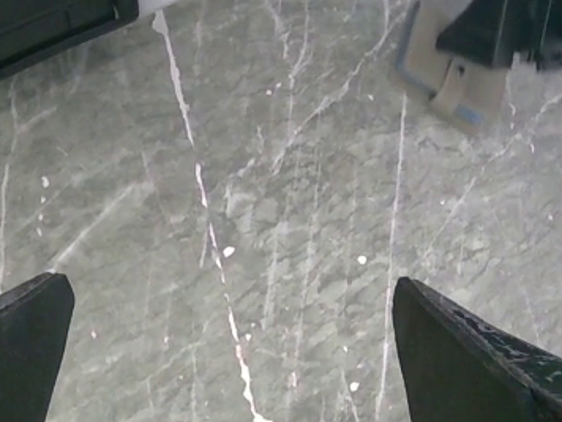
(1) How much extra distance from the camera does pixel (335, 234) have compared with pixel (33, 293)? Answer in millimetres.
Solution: 338
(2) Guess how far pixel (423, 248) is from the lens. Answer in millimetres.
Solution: 511
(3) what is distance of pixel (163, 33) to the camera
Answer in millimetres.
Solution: 422
